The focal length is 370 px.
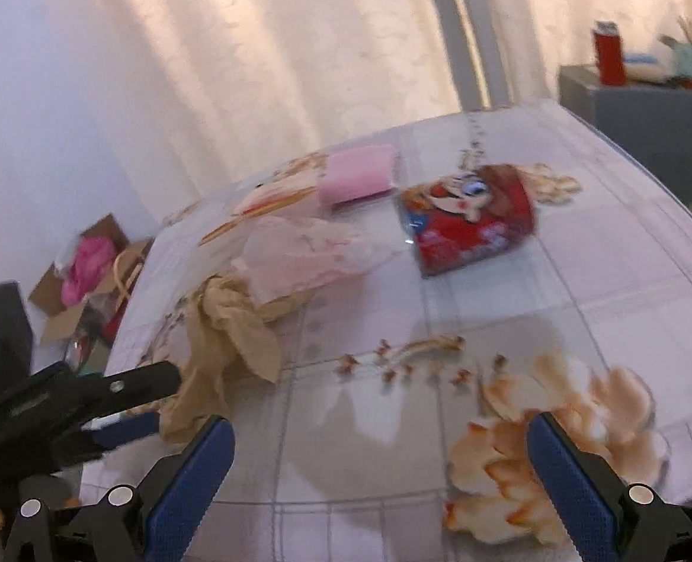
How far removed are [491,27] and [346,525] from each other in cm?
105.1

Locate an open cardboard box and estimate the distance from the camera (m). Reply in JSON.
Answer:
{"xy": [82, 279], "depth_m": 1.021}

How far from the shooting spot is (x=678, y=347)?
142 mm

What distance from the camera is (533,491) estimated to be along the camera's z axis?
0.430ft

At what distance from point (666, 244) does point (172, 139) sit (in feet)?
4.404

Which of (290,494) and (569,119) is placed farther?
(569,119)

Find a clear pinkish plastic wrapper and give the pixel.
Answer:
(307,253)

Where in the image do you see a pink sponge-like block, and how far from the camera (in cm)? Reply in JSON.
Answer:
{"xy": [358, 174], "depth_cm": 38.6}

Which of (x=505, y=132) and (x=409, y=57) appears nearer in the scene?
(x=505, y=132)

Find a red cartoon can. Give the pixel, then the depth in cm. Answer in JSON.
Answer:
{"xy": [467, 217], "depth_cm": 22.1}

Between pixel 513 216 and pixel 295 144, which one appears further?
pixel 295 144

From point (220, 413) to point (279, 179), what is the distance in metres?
0.395

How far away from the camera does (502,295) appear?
0.742 ft

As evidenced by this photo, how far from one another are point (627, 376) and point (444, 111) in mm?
1028

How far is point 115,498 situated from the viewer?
58mm

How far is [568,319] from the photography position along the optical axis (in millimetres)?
192

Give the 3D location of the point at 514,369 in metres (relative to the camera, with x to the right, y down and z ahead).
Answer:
(0.094, 0.049, 0.184)

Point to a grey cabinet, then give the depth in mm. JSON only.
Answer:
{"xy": [663, 125], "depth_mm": 622}

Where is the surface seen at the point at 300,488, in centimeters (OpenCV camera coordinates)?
(-2.8, 11.2, 17.5)

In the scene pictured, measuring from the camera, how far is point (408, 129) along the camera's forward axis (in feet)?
1.677

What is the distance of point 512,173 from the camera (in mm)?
227

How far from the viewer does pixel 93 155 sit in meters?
0.983
